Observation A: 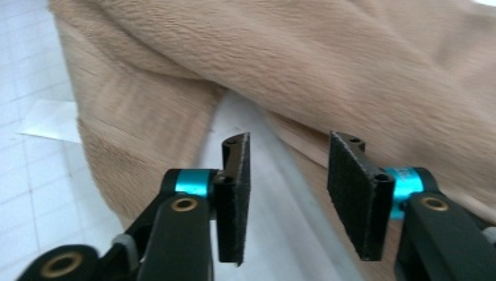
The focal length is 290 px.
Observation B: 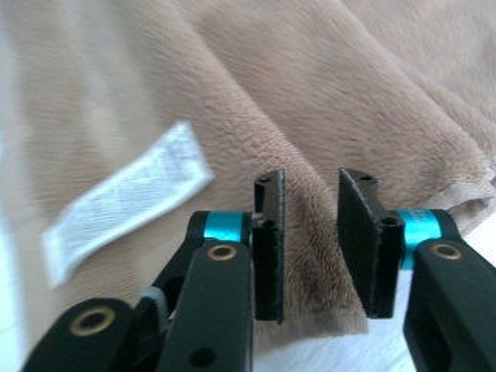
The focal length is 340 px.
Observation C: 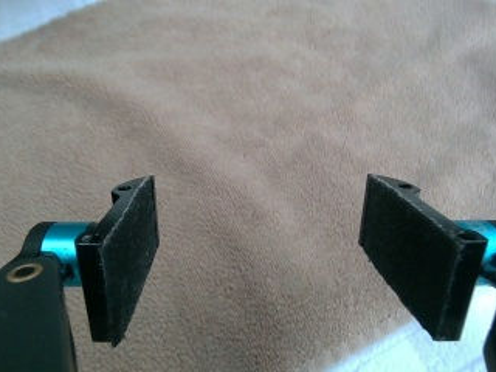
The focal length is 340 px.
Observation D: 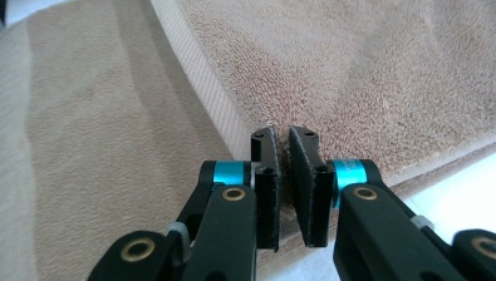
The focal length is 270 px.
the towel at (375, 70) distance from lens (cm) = 18
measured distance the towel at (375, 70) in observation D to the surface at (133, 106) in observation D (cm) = 18
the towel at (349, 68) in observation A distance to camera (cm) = 17
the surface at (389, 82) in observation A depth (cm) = 16
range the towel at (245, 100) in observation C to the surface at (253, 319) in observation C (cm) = 14
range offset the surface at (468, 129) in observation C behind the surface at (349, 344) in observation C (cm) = 6
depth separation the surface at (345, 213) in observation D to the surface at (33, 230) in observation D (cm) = 11
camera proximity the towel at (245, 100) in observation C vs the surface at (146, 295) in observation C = surface at (146, 295) in observation C
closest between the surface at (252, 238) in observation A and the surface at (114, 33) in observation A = surface at (252, 238) in observation A
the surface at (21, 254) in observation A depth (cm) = 16
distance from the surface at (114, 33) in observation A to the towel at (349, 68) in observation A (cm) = 15
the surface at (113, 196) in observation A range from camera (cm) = 16
